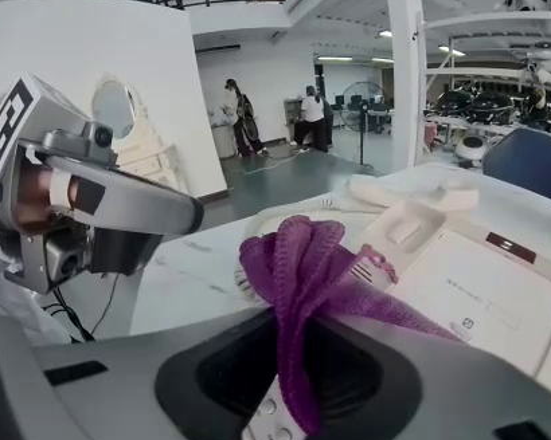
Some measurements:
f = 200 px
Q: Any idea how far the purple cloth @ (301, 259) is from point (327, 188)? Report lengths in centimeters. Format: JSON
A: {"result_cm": 232}
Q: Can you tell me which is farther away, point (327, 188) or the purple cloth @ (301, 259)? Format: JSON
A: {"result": "point (327, 188)"}
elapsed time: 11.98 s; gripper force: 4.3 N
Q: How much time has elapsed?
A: 11.98 s
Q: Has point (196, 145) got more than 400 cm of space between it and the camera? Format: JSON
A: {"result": false}
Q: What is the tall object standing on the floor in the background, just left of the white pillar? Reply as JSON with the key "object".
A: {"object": "fan"}
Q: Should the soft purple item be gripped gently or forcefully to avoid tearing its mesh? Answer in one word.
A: Gently
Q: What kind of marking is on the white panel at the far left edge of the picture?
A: Black-and-white square marker pattern
